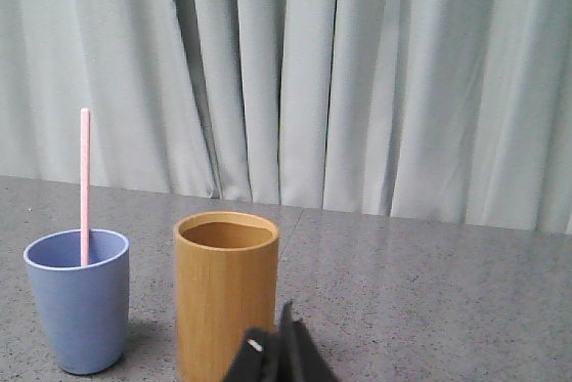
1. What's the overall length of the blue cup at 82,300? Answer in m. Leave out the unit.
0.119
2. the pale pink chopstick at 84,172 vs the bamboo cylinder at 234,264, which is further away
pale pink chopstick
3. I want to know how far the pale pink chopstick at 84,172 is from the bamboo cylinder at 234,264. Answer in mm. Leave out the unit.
158
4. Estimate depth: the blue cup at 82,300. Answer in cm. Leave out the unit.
38.3
